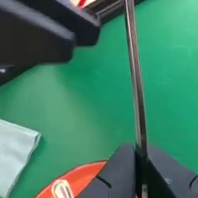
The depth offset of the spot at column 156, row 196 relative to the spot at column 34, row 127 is -41.2 cm.
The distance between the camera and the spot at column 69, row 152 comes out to 43.4 cm.
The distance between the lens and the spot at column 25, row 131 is 47.6 cm.
